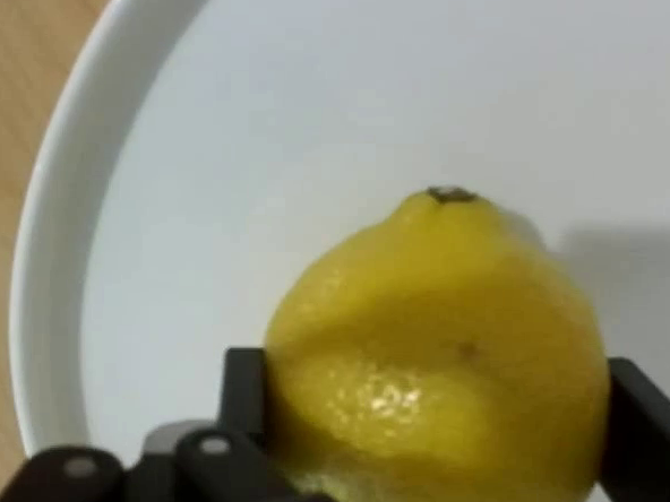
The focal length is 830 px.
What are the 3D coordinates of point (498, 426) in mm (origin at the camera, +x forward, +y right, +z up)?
(136, 27, -29)

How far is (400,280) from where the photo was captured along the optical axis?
0.144 m

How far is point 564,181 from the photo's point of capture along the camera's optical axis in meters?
0.190

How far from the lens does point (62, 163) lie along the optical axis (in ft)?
0.505

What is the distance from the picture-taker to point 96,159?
16.0 cm

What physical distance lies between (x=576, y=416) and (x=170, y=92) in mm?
97

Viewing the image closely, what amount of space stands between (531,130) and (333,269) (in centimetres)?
6.2

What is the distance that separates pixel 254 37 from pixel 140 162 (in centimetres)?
3.3

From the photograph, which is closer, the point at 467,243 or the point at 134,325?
the point at 467,243

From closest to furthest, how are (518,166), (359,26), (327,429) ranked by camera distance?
(327,429) < (359,26) < (518,166)

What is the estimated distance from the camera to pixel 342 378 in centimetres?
13.9

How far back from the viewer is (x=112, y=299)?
0.177 meters

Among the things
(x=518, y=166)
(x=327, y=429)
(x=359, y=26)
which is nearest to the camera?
(x=327, y=429)

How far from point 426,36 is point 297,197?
0.042m

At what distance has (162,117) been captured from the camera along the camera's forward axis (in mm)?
164

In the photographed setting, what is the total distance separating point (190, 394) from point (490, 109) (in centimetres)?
9.2

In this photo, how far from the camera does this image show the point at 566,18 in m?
0.175

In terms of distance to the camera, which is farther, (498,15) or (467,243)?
(498,15)

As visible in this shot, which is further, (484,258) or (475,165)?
(475,165)

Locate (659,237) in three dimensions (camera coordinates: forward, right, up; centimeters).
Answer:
(20.1, 7.6, 0.3)

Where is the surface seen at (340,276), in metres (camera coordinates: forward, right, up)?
(0.148, 0.001, -0.005)

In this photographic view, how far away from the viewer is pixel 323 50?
0.167 metres

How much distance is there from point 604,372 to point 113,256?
0.328 ft
